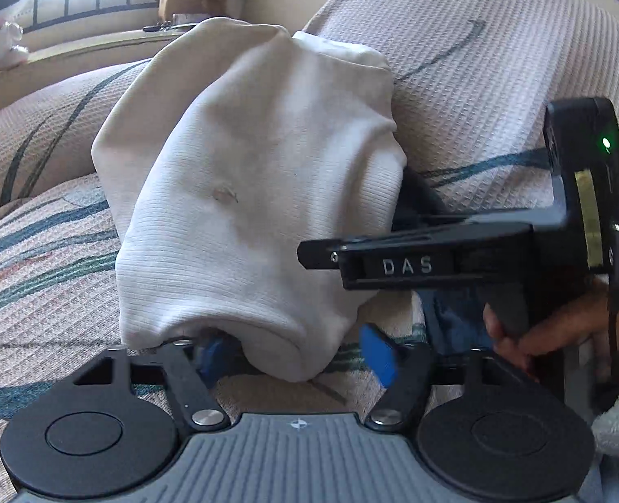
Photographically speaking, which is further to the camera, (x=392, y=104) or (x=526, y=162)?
(x=392, y=104)

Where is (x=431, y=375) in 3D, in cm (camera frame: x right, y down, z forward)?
(3.6, 3.6, 7.9)

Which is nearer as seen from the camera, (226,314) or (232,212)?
(226,314)

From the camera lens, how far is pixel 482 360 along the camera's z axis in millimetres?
82

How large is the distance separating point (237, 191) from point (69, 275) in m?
0.144

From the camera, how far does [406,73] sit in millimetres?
304

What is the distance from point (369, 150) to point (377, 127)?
3.1cm

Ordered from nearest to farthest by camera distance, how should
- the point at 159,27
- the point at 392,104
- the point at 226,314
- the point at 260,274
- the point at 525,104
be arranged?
the point at 226,314 < the point at 260,274 < the point at 525,104 < the point at 392,104 < the point at 159,27

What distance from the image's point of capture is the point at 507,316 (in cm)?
13.3

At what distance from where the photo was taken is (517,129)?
9.24 inches

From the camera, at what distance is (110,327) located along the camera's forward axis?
160 mm

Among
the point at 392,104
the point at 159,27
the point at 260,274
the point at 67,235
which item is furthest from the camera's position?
the point at 159,27

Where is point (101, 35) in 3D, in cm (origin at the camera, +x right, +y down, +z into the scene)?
(-66.0, -70.7, 61.9)

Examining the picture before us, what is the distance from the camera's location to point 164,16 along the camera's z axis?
28.79 inches

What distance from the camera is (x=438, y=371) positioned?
8.6cm

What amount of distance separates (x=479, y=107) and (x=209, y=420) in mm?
349

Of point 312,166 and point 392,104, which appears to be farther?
point 392,104

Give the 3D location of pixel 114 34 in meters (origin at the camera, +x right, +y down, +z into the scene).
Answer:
(-0.571, -0.655, 0.593)

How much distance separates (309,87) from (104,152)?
0.199 metres

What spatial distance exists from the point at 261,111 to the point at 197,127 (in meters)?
0.057

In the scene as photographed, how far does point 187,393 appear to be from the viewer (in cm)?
6.7

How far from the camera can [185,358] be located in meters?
0.087

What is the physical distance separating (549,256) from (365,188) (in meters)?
0.140
